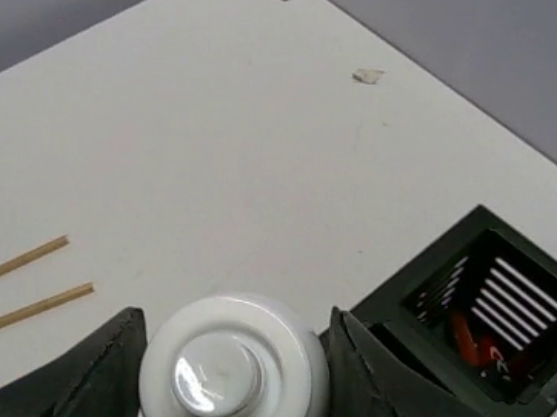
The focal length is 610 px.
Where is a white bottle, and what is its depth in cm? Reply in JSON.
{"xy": [234, 371], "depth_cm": 11.4}
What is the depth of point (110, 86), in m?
0.635
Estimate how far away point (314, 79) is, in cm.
62.0
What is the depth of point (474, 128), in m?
0.569
